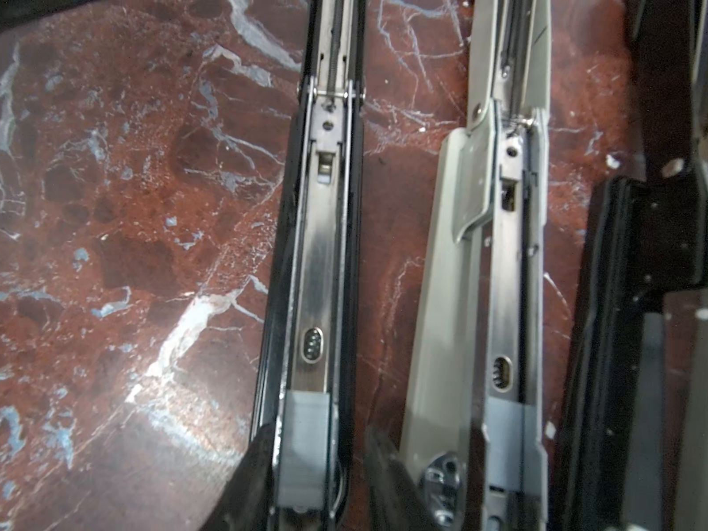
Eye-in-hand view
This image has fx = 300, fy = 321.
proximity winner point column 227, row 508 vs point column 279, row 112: point column 227, row 508
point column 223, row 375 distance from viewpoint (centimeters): 10.8
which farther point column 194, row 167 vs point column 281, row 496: point column 194, row 167
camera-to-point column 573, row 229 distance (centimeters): 14.2
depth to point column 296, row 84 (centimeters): 14.0
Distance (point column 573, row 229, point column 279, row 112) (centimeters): 13.8
